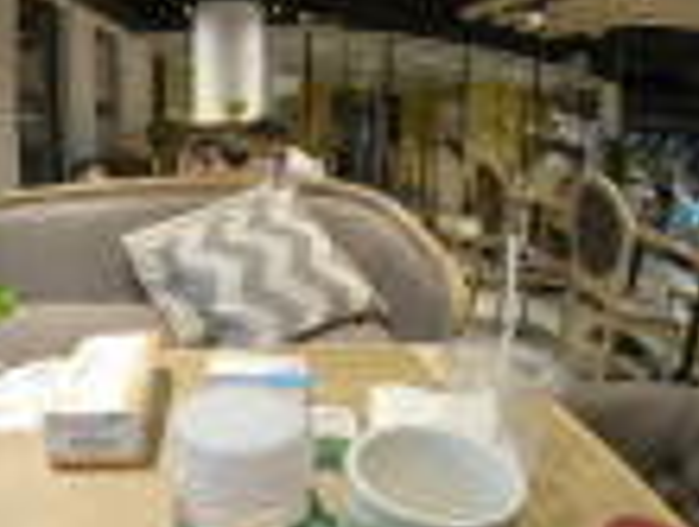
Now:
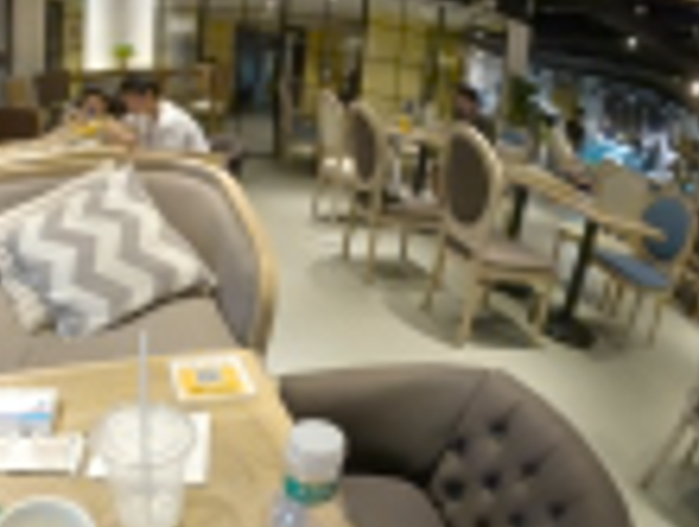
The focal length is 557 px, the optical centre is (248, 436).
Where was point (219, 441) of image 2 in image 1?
[512, 420]
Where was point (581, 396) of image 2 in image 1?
out of view
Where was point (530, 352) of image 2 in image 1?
hidden
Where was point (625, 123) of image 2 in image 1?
out of view
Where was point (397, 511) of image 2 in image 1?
out of view
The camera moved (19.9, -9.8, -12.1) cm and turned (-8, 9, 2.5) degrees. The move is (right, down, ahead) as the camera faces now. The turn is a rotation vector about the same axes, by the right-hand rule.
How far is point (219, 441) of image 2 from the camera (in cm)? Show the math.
Same point in image 1: (512, 420)
Lens distortion: too large to triangulate
Estimated depth ≈ 63.0 cm
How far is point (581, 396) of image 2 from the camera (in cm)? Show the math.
Same point in image 1: out of view, so can't triangulate
Estimated depth ≈ 219.0 cm
